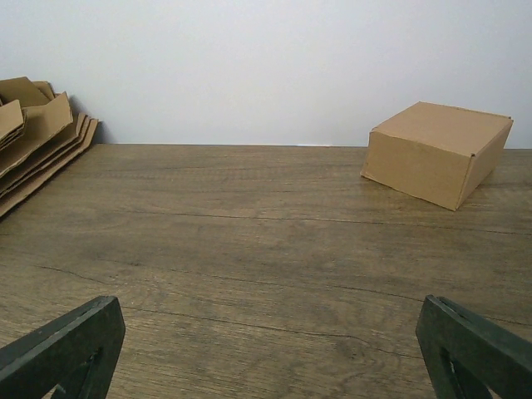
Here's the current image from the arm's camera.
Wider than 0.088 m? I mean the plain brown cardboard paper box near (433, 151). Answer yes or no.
Yes
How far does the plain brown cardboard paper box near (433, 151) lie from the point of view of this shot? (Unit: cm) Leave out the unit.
30.2
